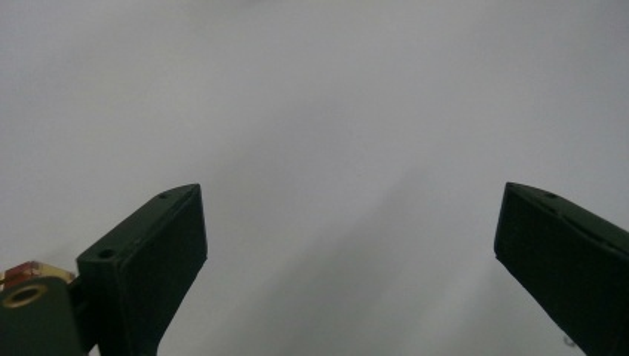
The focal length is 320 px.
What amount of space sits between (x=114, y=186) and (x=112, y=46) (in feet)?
0.416

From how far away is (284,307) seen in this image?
0.137 meters

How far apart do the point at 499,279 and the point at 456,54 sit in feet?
0.444

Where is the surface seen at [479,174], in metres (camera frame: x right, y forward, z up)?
(0.081, 0.157, 0.002)

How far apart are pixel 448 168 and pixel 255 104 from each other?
0.116 metres

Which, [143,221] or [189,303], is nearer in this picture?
[143,221]

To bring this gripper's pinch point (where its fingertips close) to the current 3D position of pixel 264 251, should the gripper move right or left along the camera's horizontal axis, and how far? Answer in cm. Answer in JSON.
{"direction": "left", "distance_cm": 3.3}

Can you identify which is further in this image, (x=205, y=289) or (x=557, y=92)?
(x=557, y=92)

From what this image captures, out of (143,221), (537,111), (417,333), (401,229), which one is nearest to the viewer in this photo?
(143,221)

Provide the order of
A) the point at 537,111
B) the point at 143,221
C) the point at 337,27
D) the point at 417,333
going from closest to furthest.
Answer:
the point at 143,221, the point at 417,333, the point at 537,111, the point at 337,27

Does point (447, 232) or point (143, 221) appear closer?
point (143, 221)

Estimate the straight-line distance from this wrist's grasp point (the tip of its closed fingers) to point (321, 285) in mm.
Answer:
48

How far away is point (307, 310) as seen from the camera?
0.446 ft

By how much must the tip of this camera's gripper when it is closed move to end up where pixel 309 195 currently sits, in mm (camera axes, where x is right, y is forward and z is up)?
(-12, 49, -1)

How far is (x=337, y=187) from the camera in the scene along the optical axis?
16.2cm

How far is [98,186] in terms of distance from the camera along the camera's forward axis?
7.04 inches

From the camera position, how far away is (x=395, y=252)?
0.144 meters

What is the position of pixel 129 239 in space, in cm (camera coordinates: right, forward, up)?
(-3.9, 6.7, -1.3)

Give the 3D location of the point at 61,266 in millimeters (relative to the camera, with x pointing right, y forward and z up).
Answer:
(-125, 158, -44)

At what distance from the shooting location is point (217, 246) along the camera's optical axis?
0.154 m

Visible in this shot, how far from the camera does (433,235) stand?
0.146m

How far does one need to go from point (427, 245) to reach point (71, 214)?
0.184m

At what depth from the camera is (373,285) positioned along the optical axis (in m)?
0.138

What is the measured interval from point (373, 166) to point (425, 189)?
0.091ft

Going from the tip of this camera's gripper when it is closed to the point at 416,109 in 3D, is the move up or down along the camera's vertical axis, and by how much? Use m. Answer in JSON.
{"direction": "up", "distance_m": 0.046}

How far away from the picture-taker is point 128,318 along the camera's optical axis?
0.203 feet

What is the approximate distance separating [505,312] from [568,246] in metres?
0.073
